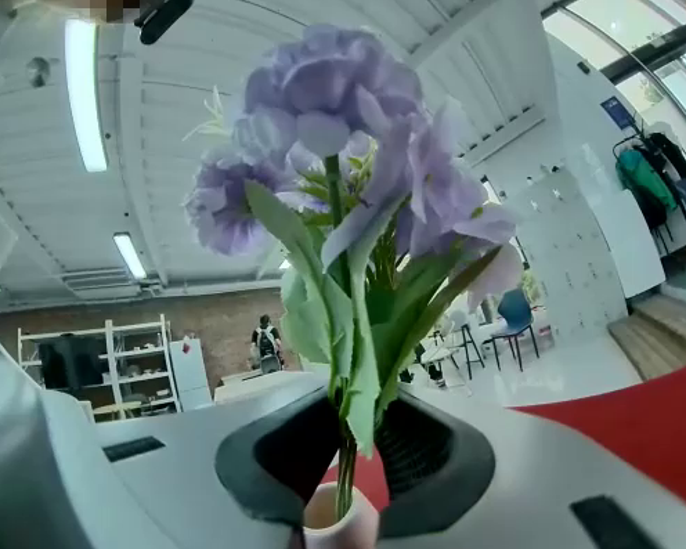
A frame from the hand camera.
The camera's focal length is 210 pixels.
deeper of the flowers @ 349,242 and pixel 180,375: pixel 180,375
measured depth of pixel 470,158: 258 cm
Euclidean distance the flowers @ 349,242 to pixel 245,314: 490 cm
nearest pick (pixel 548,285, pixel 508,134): pixel 548,285
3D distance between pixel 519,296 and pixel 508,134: 226 cm
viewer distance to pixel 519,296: 180 cm
